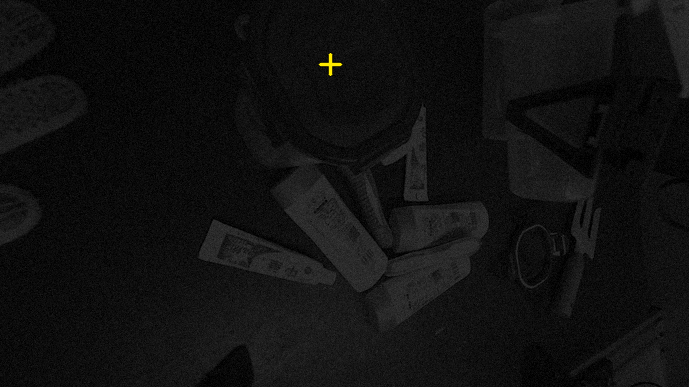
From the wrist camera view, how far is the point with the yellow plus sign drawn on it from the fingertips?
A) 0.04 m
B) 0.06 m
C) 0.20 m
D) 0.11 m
D)
